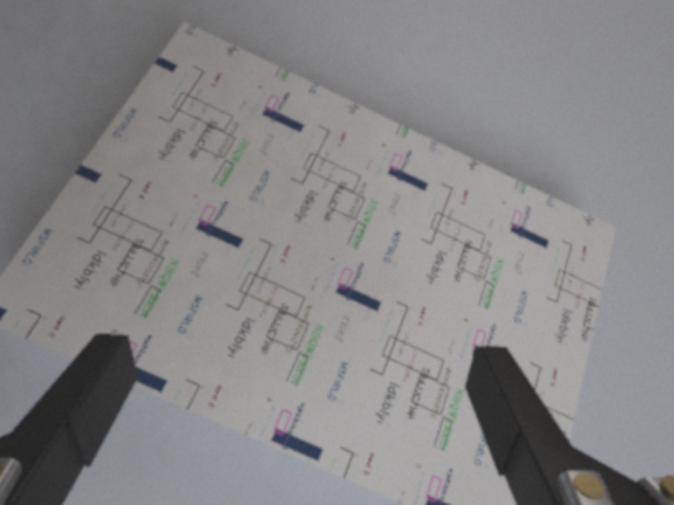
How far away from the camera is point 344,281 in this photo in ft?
0.53

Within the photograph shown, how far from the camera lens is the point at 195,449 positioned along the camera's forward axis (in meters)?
0.15

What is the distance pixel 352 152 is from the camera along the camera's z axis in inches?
7.20

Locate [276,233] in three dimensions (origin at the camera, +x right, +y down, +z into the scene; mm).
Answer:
(-22, -6, 164)

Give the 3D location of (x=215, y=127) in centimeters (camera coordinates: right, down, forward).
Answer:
(-4.7, -4.7, 17.6)

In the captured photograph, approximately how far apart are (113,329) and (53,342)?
18mm

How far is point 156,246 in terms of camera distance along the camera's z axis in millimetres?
154

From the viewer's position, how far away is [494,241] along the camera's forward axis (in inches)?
7.09

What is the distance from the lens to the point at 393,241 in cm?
17.2

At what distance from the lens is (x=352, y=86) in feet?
0.72

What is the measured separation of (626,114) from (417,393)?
0.656 feet

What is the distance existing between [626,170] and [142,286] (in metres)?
0.24

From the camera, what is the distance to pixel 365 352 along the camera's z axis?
154mm
